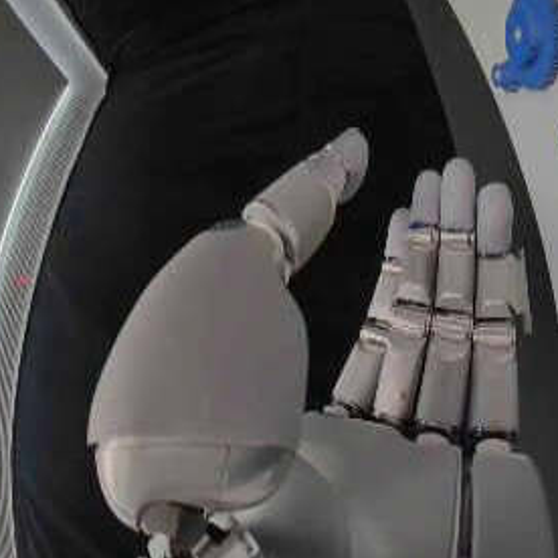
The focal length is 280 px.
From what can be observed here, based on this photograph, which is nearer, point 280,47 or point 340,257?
point 340,257

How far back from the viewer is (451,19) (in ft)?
0.83

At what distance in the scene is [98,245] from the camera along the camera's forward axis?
3.705 ft

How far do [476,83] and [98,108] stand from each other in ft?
7.36

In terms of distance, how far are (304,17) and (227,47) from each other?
42.4 centimetres

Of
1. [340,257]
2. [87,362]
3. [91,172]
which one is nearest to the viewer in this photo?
[340,257]

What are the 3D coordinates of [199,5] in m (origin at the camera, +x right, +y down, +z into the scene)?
(-0.519, -1.281, 1.271)

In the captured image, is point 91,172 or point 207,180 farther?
point 91,172

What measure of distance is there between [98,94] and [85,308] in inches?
53.80

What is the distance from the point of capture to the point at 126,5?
1.19 metres

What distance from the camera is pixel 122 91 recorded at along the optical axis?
153.9 cm

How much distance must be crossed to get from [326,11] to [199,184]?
93.3 cm

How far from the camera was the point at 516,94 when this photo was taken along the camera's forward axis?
5.79 inches

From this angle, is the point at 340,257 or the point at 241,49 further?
the point at 241,49

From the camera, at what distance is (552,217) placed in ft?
0.42

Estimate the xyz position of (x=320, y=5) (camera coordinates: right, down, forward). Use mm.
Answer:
(179, -1121, 1103)

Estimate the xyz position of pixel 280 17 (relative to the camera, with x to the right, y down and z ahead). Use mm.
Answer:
(-27, -1094, 1172)

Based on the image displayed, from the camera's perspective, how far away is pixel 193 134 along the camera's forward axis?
109.7 cm

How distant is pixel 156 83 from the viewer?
138.1cm

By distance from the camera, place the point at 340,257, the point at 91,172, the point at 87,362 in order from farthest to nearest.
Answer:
the point at 91,172 → the point at 87,362 → the point at 340,257

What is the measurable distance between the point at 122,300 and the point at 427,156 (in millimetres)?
1140

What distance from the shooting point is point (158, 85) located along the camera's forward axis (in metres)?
1.36

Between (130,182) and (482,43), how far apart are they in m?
1.35
